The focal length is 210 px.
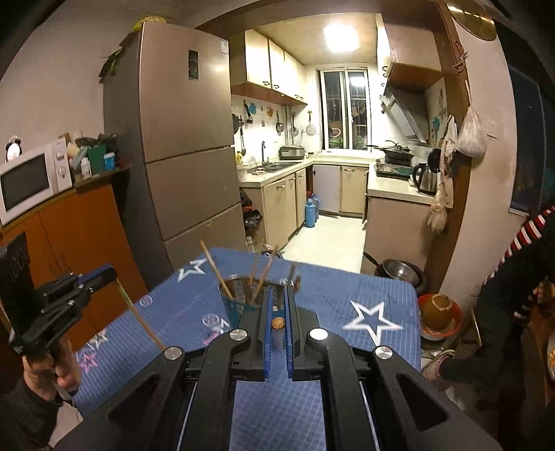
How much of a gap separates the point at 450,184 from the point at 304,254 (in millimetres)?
1517

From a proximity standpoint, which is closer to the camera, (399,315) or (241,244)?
(399,315)

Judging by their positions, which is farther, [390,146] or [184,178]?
[390,146]

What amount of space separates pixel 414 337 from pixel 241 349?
0.498 metres

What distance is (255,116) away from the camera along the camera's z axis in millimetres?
2308

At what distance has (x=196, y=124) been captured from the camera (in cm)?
86.0

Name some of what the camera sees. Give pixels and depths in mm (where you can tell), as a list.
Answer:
- table (381, 298): 523 mm
- fridge (187, 138): 839 mm
- metal utensil holder (239, 298)

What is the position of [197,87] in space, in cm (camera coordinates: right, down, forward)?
(-37.8, -71.2, 79.4)

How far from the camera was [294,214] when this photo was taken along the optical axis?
2367 mm

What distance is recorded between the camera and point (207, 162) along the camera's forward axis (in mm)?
982

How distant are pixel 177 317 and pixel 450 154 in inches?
54.52

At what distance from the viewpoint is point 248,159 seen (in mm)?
2324

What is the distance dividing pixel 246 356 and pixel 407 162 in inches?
81.03

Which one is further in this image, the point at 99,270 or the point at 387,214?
the point at 387,214

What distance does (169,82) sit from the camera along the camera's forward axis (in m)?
0.652

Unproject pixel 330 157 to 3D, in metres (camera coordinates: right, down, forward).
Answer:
(0.772, -1.121, 2.843)

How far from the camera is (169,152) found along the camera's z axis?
0.779m

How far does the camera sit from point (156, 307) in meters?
0.541
